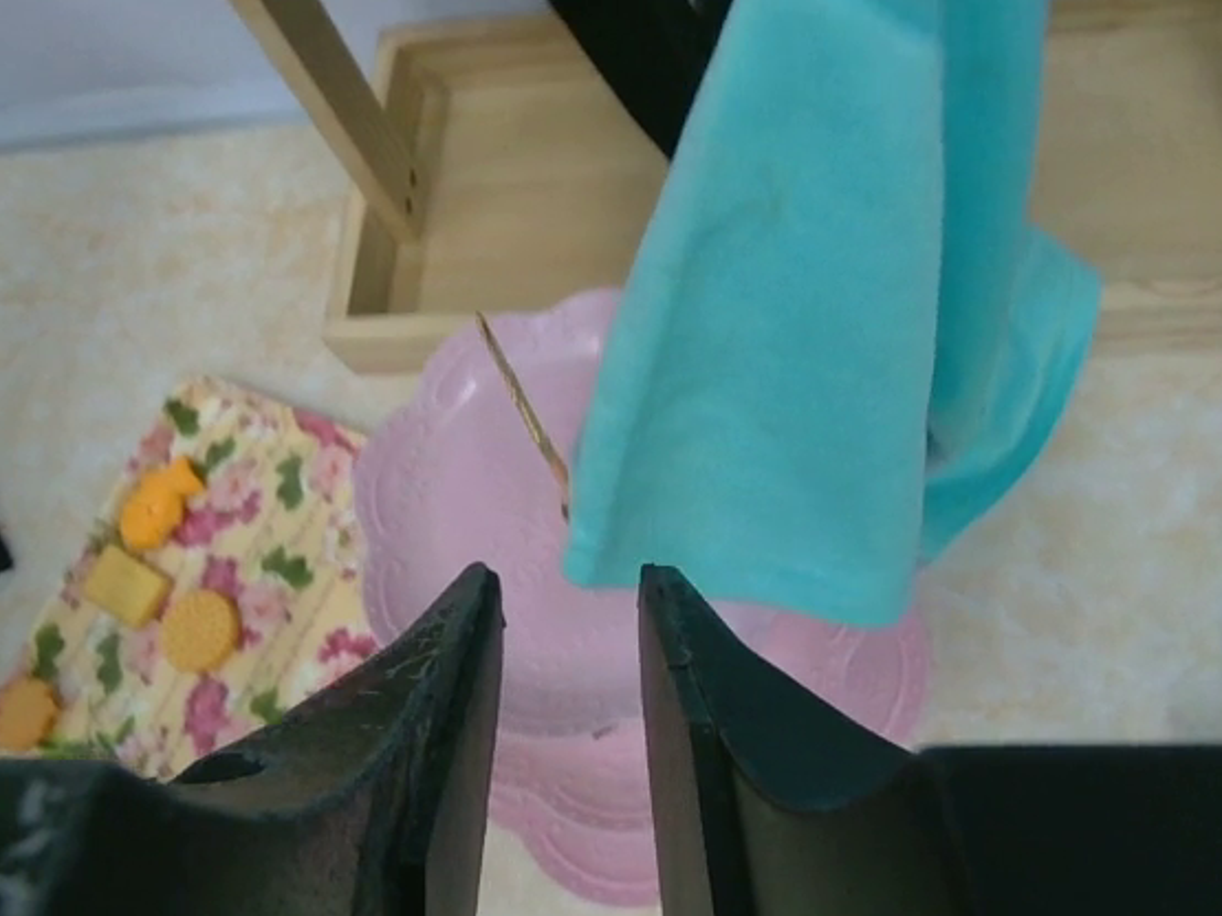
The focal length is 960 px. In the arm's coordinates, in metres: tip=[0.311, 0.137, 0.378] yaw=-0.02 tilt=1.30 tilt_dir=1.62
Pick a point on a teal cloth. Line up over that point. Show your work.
Teal cloth: pixel (848, 344)
Going straight down, the gripper lands at: (738, 787)
Error right in the image ~ 0.049 m
Error up in the image ~ 0.057 m
Image right, in the arm's axes = (cos(yaw), sin(yaw)) = (cos(-0.02), sin(-0.02)) = (1.000, -0.020)
Image up, in the arm's axes = (-sin(yaw), cos(yaw)) = (0.020, 1.000)
Move = error right * image right + error up * image up = 0.049 * (1.000, -0.020) + 0.057 * (0.020, 1.000) = (0.050, 0.056) m
New position = tip + move = (0.311, 0.137) + (0.050, 0.056) = (0.361, 0.193) m
Length of the move = sqrt(0.050**2 + 0.056**2) = 0.075 m
Lined up before the move (within 0.02 m)? 0.075 >= 0.02, so no
